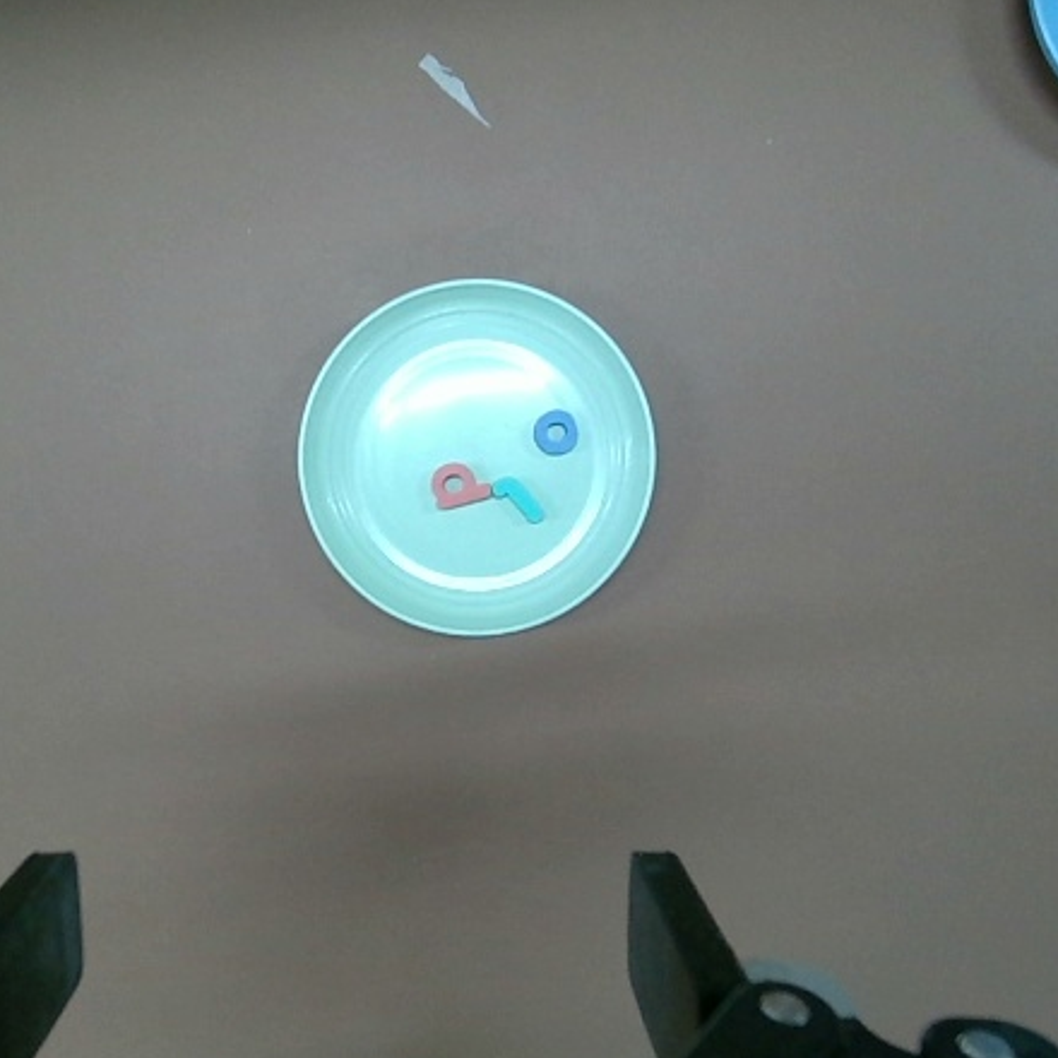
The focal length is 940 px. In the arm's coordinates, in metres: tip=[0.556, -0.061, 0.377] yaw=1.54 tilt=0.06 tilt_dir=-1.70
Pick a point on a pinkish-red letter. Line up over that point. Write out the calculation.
Pinkish-red letter: pixel (458, 489)
Where the gripper would land: (436, 574)
Gap right in the image ≈ 0.014 m
Gap up in the image ≈ 0.048 m
Image right, in the arm's axes = (cos(yaw), sin(yaw)) = (cos(1.54), sin(1.54)) = (0.031, 1.000)
Image up, in the arm's axes = (-sin(yaw), cos(yaw)) = (-1.000, 0.031)
Move = gap right × image right + gap up × image up = 0.014 × (0.031, 1.000) + 0.048 × (-1.000, 0.031) = (-0.048, 0.015) m
Goal = tip + move = (0.556, -0.061) + (-0.048, 0.015) = (0.508, -0.046) m
Length of the move = √((-0.048)² + 0.015²) = 0.050 m
Lined up already (within 0.02 m)? 0.050 ≥ 0.02, so no
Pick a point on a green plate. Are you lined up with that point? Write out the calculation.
Green plate: pixel (409, 393)
Where the gripper would land: (436, 574)
Gap right in the image ≈ -0.014 m
Gap up in the image ≈ 0.104 m
Image right, in the arm's axes = (cos(yaw), sin(yaw)) = (cos(1.54), sin(1.54)) = (0.031, 1.000)
Image up, in the arm's axes = (-sin(yaw), cos(yaw)) = (-1.000, 0.031)
Move = gap right × image right + gap up × image up = -0.014 × (0.031, 1.000) + 0.104 × (-1.000, 0.031) = (-0.104, -0.011) m
Goal = tip + move = (0.556, -0.061) + (-0.104, -0.011) = (0.452, -0.072) m
Length of the move = √((-0.104)² + (-0.011)²) = 0.105 m
Lined up (within 0.02 m)? 0.105 ≥ 0.02, so no
